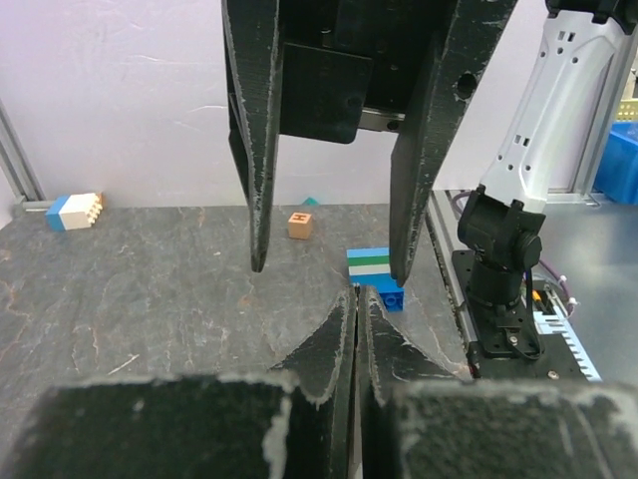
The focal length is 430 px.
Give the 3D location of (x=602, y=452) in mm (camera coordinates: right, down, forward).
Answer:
(20, 15, 28)

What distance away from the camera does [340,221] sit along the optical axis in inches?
28.56

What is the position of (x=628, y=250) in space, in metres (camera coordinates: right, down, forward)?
(0.471, 0.017, 0.608)

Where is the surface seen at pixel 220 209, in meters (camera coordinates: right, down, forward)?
(-0.170, -0.053, 0.779)

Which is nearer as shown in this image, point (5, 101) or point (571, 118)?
point (571, 118)

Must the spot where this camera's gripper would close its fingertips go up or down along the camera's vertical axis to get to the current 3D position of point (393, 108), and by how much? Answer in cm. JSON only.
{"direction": "up", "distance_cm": 8.2}

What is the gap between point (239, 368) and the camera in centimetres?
47.7

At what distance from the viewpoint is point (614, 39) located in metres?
0.37

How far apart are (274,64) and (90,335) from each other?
1.617 ft

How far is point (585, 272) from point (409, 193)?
1.752 feet

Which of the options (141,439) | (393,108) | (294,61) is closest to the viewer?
(141,439)

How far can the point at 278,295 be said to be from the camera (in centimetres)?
57.5

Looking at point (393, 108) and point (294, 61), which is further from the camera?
point (393, 108)

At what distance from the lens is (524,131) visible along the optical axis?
41.9cm

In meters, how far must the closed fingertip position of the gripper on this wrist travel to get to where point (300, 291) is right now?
0.44

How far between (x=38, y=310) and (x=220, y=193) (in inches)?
13.78

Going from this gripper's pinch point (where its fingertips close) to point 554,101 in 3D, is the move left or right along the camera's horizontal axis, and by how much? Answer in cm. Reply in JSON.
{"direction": "right", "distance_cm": 21.6}

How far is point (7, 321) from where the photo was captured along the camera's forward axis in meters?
0.57

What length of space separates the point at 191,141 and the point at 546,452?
80.5 cm

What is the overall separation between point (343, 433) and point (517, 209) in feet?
1.41

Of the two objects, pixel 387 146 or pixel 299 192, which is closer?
pixel 387 146

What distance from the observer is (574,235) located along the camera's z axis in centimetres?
65.1

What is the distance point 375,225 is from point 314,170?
162mm

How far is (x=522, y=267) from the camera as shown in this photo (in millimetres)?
450

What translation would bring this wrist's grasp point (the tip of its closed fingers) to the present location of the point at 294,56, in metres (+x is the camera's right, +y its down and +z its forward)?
(-0.023, -0.093, 0.028)

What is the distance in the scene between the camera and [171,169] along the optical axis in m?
0.81

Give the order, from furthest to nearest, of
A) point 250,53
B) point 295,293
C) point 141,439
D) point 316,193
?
point 316,193 > point 295,293 > point 250,53 > point 141,439
